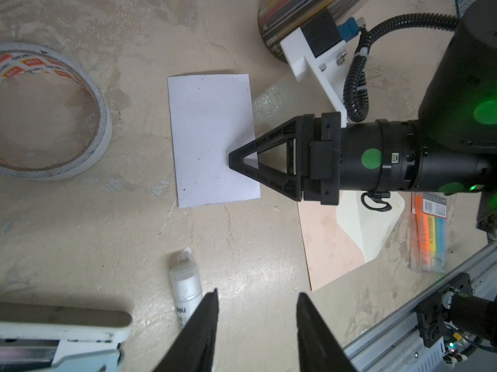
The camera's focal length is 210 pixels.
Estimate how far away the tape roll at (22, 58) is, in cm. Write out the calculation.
Real size ≈ 9.2 cm
Edges: (37, 45), (37, 179)
Apparent size = 179 − 45 = 134 px
Depth = focal length × real size ÷ apparent size = 210 × 9.2 ÷ 134 = 14.4 cm
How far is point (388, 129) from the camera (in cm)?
17.0
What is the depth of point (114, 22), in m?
0.199
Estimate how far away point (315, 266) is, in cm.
28.6
